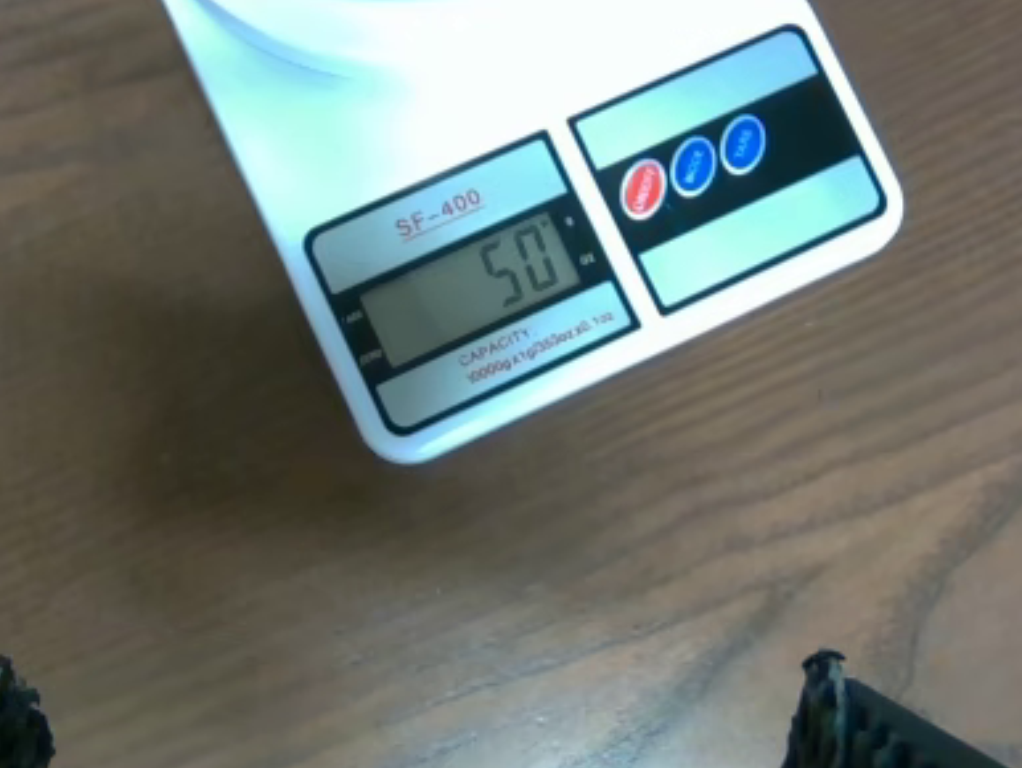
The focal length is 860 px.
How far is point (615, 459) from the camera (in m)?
0.221
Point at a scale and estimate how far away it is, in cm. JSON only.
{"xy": [549, 131], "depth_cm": 21.6}
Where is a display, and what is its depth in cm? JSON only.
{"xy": [507, 271], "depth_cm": 21.2}
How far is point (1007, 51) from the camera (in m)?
0.243
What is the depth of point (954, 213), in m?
0.233
